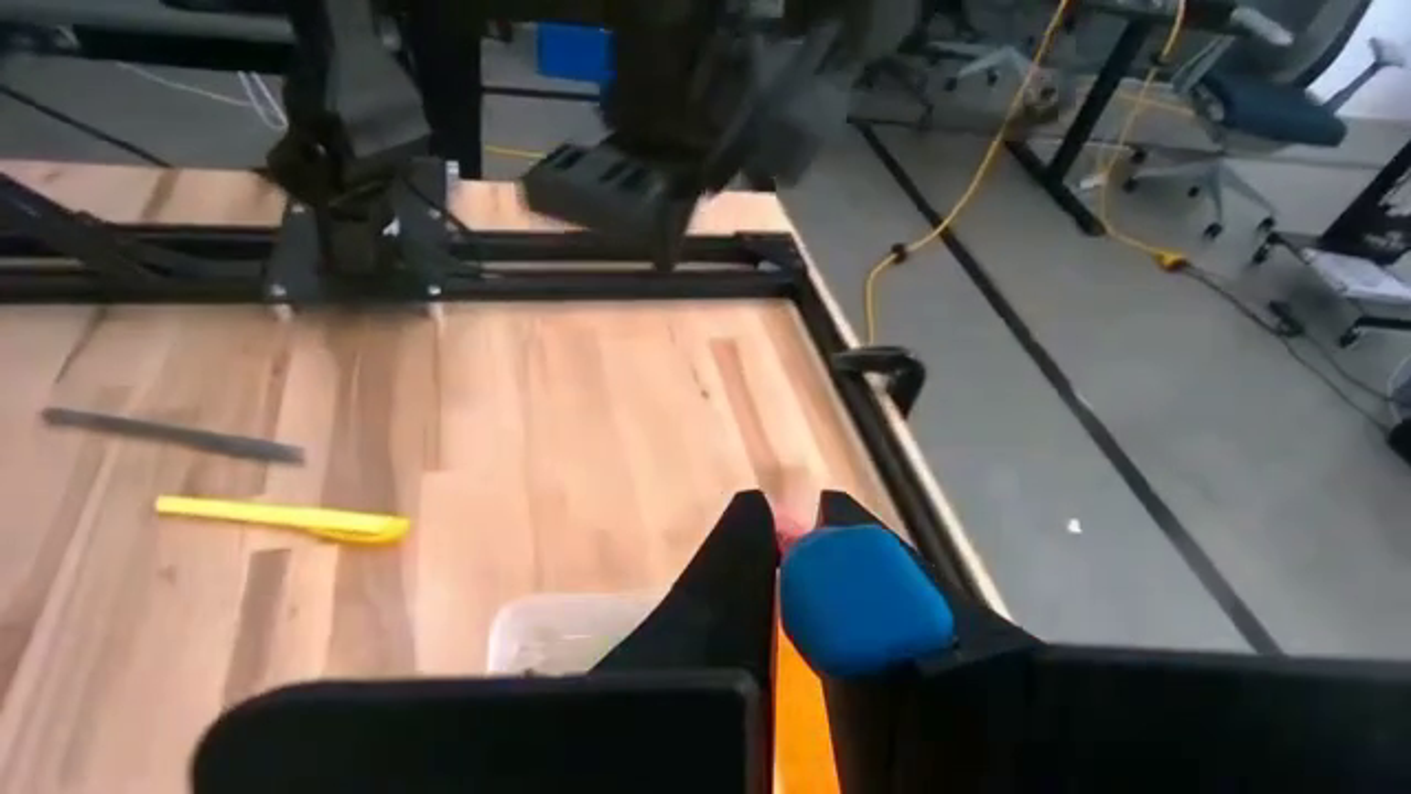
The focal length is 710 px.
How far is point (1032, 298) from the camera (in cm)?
245.6
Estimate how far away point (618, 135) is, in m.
0.332
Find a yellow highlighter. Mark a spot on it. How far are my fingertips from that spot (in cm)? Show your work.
Where the fingertips would meet: pixel (789, 517), depth ~ 10.9 cm
Yellow highlighter: pixel (340, 526), depth ~ 40.6 cm
Ahead = object depth - fingertip depth = 40.6 - 10.9 = 29.7 cm
Right of the fingertips ~ -22.8 cm
Down from the fingertips ~ 5.6 cm
Total distance = sqrt(ahead**2 + right**2 + down**2) = sqrt(29.7**2 + (-22.8)**2 + 5.6**2) = 37.9 cm
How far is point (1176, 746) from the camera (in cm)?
3.5
